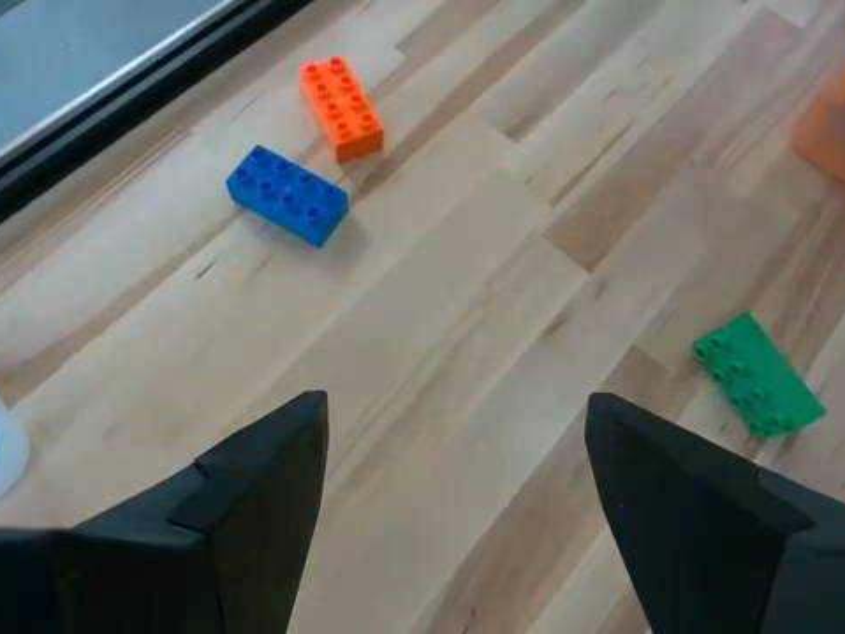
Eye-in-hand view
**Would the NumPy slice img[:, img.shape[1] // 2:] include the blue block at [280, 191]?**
No

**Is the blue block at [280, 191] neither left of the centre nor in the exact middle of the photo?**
No

